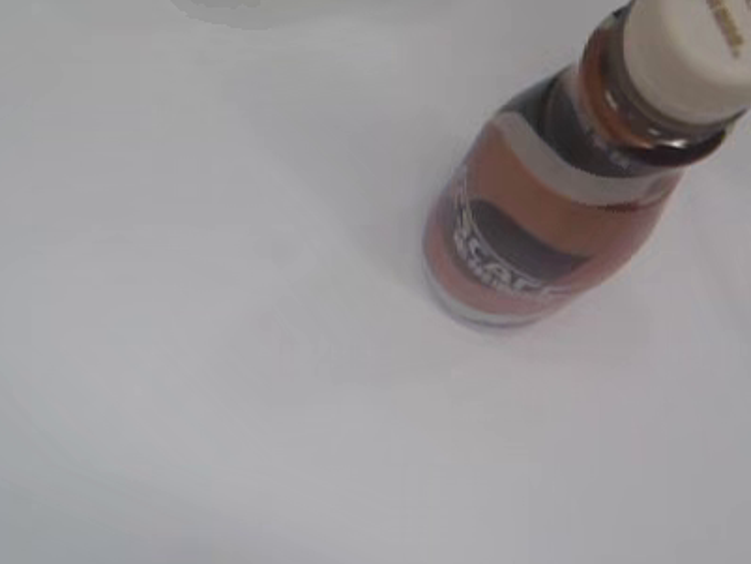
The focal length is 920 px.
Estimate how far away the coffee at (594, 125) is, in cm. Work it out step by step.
Actual span ≈ 4.2 cm
Endpoints: (542, 82), (673, 191)
Span in pixels = √((673 − 542)² + (191 − 82)²) = 170 px
Depth = focal length × actual span ÷ span in pixels = 920 × 4.2 ÷ 170 = 22.7 cm
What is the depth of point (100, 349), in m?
0.300
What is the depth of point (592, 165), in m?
0.213
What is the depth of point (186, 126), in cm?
31.5
